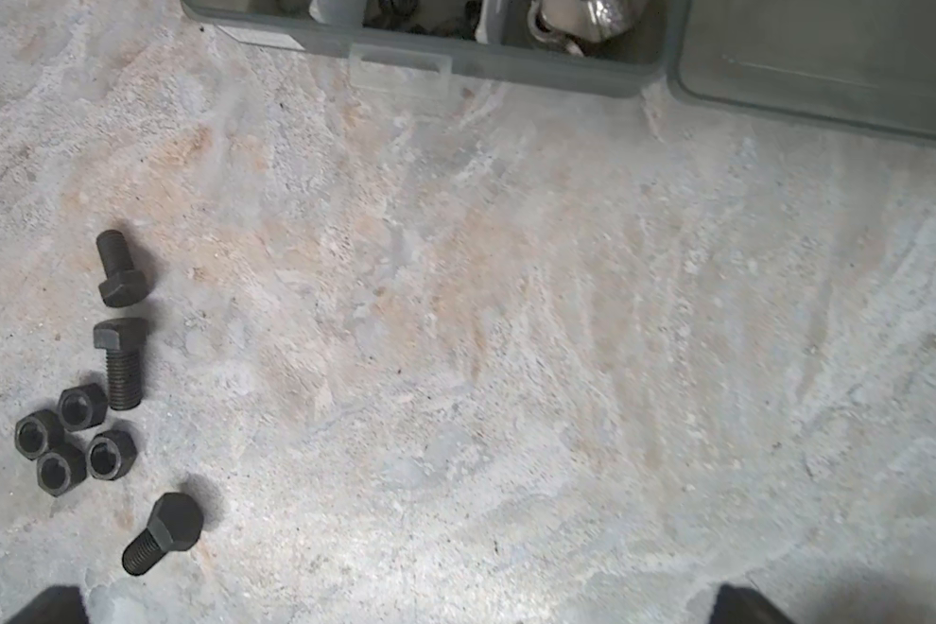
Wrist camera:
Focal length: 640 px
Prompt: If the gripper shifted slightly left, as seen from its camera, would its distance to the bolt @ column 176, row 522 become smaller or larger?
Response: Smaller.

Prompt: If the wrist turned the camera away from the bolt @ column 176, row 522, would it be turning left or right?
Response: Right.

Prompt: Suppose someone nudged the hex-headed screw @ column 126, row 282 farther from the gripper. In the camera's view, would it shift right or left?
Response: Left.

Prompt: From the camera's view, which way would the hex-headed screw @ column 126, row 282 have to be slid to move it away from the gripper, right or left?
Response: Left.

